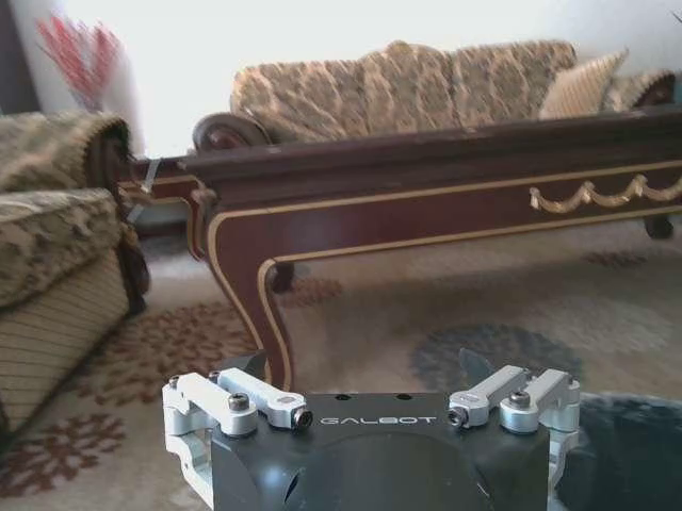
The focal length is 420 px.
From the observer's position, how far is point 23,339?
827 millimetres

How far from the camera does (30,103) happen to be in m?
2.357

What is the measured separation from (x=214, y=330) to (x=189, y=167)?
692mm

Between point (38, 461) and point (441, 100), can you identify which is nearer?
point (38, 461)

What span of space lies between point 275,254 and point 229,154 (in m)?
0.193

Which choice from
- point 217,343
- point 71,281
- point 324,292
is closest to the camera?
point 71,281

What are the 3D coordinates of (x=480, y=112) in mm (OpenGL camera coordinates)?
(798, 869, -2430)

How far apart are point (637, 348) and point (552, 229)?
14.60 inches

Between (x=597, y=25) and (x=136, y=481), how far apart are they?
135.74 inches

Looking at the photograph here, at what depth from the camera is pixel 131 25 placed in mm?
2408

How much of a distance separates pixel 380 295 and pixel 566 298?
1.813 feet

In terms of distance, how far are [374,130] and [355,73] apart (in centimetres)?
34.7

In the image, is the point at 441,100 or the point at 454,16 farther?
the point at 454,16

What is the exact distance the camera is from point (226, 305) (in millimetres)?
1433

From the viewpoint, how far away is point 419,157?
2.406 feet

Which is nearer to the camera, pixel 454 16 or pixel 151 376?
pixel 151 376

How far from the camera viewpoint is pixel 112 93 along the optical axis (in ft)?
8.165

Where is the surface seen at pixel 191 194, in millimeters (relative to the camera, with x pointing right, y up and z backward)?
(-689, 306, -1905)

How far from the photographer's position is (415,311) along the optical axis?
48.84 inches

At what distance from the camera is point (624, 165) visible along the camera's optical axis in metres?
0.797

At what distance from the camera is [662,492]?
0.364 m

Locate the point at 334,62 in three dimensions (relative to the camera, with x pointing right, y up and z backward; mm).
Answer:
(-50, 1132, -2371)

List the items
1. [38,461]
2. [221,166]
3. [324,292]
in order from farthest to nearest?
[324,292], [38,461], [221,166]
